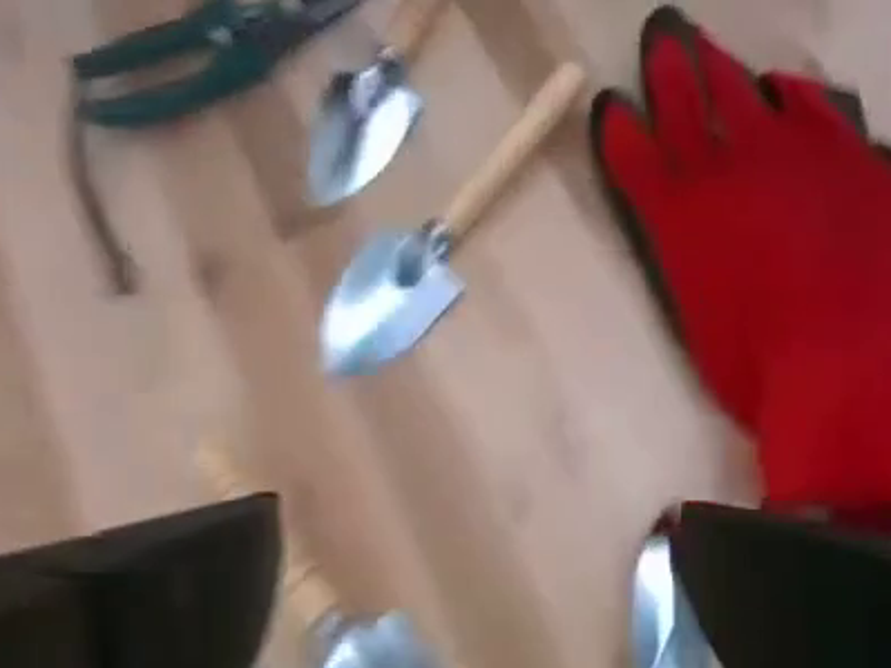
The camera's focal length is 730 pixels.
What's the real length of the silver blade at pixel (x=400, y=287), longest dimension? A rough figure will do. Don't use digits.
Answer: Eight centimetres.
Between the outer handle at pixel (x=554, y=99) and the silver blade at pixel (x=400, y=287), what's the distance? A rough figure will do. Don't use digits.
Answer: Eleven centimetres.
